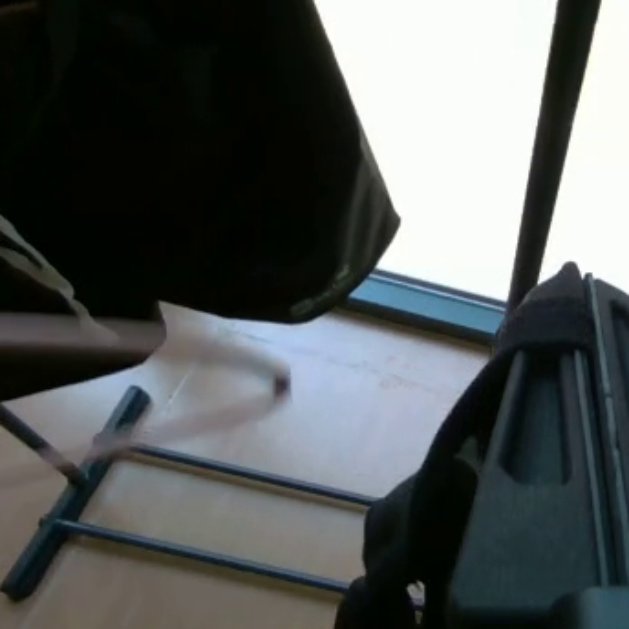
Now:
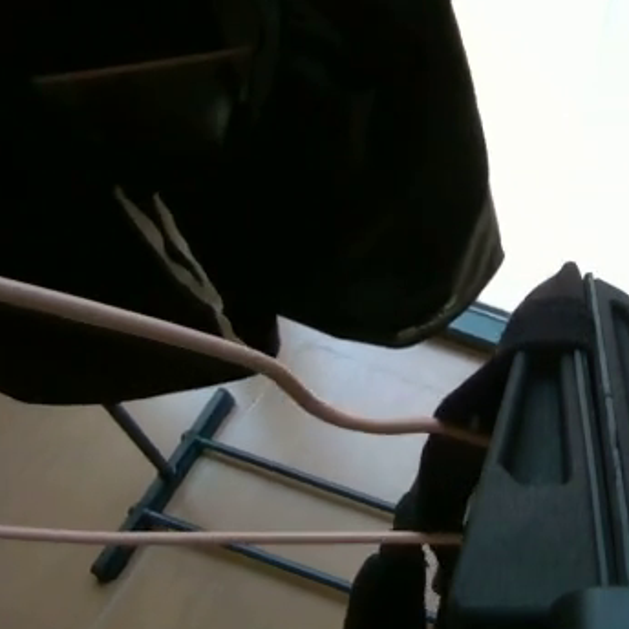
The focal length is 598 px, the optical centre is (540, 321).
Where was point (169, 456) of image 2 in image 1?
[79, 461]
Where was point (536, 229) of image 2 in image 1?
[450, 195]
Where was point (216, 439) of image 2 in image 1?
[134, 440]
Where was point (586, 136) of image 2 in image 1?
[487, 94]
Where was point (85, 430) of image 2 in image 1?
out of view
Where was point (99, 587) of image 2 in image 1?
[12, 606]
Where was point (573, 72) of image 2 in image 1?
[466, 26]
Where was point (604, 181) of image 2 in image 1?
[511, 141]
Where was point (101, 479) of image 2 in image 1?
[6, 494]
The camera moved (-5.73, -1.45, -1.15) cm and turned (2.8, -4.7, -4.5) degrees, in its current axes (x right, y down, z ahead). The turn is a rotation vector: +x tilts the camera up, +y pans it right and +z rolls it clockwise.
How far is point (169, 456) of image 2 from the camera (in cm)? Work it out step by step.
Same point in image 1: (79, 461)
Lens distortion: too large to triangulate
Depth by eye ≈ 123.2 cm
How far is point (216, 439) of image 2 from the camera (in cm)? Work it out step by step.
Same point in image 1: (134, 440)
Lens distortion: too large to triangulate
Depth by eye ≈ 127.4 cm
